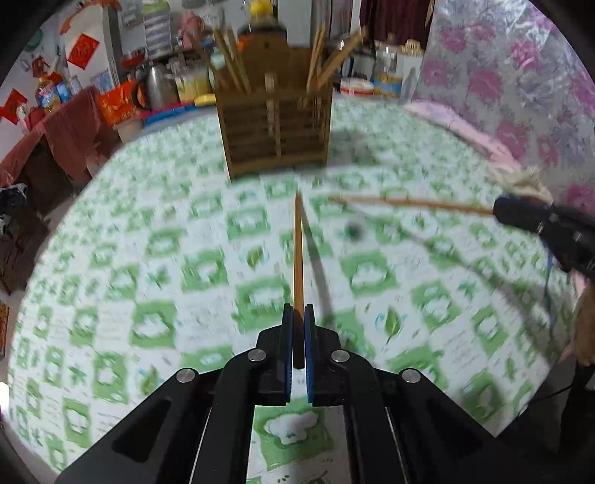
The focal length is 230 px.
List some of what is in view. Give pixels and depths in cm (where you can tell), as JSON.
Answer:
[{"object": "wooden chopstick", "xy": [298, 257]}, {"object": "slatted bamboo utensil holder", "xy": [275, 123], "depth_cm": 25.1}]

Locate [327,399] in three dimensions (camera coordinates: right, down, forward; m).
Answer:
(0.010, 0.051, 0.069)

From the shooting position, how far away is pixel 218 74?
0.594ft

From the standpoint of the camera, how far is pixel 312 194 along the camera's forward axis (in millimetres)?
266

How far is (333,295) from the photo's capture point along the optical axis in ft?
0.59

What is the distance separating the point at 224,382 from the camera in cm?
6.6

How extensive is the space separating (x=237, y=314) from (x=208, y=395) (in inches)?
3.96

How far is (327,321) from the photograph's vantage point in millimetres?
163

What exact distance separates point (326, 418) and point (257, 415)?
0.140 feet

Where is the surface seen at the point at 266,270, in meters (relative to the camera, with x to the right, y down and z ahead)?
(-0.028, 0.014, 0.193)

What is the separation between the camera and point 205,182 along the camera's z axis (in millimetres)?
285

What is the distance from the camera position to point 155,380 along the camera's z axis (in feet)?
0.40

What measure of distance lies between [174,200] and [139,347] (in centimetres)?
19.0

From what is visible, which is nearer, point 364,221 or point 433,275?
point 433,275

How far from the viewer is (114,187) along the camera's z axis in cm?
30.2

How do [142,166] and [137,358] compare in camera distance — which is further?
[142,166]

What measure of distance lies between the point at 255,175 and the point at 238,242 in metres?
0.12

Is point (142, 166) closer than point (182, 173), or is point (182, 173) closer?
point (182, 173)
